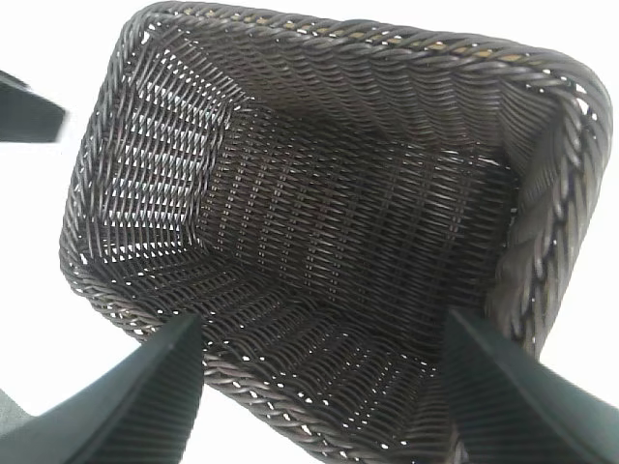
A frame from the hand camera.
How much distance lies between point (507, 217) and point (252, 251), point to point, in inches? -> 6.8 in.
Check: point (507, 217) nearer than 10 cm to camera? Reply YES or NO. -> NO.
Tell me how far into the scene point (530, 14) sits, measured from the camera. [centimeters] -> 31.5 cm.
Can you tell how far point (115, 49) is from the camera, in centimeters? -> 32.3 cm.
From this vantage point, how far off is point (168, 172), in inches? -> 14.4 in.
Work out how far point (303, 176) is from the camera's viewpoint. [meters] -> 0.357 m.
